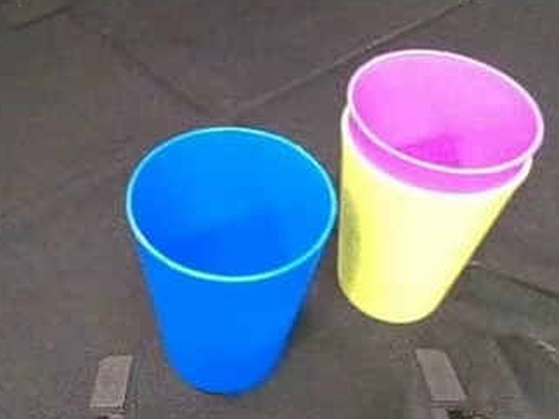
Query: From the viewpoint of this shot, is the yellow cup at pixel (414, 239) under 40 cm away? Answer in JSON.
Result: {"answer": true}
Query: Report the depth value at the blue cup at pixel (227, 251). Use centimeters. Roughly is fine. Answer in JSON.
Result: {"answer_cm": 27}
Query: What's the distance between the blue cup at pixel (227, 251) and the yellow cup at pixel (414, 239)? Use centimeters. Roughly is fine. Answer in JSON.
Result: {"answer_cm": 7}
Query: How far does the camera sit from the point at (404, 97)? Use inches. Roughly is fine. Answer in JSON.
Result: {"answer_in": 10}
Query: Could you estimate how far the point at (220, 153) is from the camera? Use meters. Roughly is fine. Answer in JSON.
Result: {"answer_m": 0.23}
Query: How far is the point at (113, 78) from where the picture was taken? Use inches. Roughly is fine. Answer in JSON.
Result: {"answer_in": 15}
